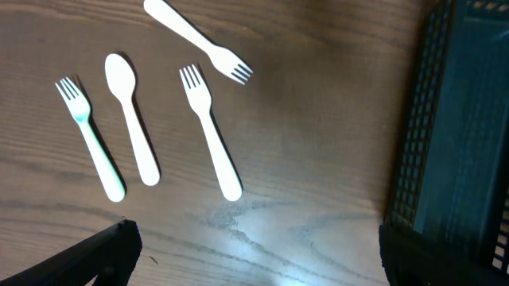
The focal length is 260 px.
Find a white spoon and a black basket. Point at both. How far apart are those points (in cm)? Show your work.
White spoon: pixel (121, 78), depth ≈ 31.0 cm
Black basket: pixel (449, 199), depth ≈ 27.6 cm
Difference across the image ≈ 39.7 cm
Depth difference = 31.0 − 27.6 = 3.4 cm
Total distance = √(difference across the image² + depth difference²) = √(39.7² + 3.4²) = 39.8 cm
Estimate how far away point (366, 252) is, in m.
0.289
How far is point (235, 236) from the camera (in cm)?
30.2
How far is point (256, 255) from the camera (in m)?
0.300
